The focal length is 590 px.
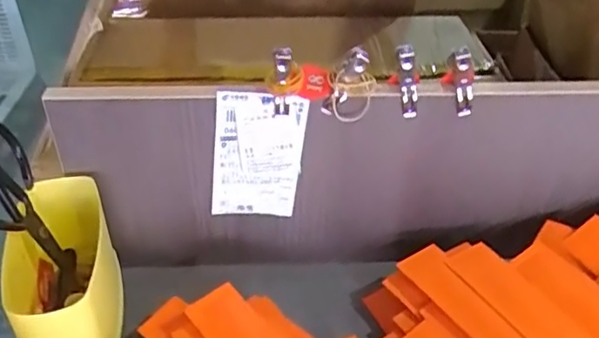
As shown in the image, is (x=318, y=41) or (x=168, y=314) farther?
(x=318, y=41)

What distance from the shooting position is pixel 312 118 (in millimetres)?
490

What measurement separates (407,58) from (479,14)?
5.620 ft

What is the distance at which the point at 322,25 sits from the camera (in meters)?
0.87

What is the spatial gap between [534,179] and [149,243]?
0.38 metres

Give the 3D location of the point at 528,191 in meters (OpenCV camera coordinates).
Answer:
(0.214, 0.021, 0.550)

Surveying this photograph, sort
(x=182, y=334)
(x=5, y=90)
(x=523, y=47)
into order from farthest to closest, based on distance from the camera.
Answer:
(x=5, y=90) → (x=523, y=47) → (x=182, y=334)

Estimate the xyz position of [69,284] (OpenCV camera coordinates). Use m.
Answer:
(-0.207, 0.104, 0.528)

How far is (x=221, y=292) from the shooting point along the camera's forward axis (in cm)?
50.2

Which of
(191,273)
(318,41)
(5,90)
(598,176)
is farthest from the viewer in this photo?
(5,90)

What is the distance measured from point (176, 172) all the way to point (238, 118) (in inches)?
3.16

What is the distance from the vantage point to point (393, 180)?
0.54 meters

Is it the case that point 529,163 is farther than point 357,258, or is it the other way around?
point 357,258

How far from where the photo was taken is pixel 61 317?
1.349 feet

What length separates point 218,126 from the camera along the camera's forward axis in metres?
0.49

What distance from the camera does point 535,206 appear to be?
0.56 m

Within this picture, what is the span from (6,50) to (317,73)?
1.99 metres

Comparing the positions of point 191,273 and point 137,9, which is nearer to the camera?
point 191,273

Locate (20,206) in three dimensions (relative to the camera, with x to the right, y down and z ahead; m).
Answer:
(-0.228, 0.030, 0.479)

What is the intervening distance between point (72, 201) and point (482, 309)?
0.36 m

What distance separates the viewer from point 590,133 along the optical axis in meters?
0.51

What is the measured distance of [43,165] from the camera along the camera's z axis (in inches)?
22.78

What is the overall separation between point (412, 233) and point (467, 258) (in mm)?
67
